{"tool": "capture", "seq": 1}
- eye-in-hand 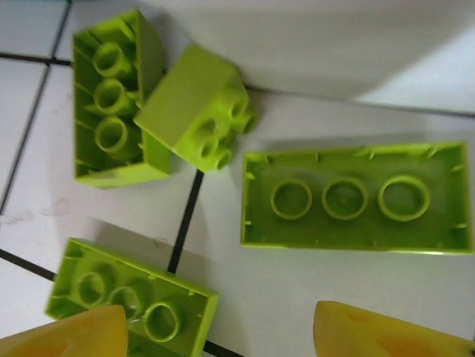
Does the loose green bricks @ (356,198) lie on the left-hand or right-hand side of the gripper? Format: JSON {"value": "right"}
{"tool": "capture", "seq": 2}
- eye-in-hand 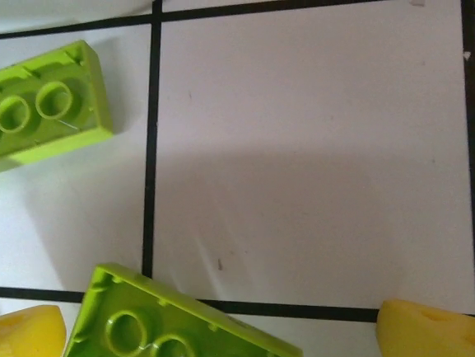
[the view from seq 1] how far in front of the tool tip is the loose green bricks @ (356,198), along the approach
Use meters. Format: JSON {"value_m": 0.022}
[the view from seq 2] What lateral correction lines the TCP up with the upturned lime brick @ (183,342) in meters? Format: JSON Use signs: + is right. {"right_m": -0.010}
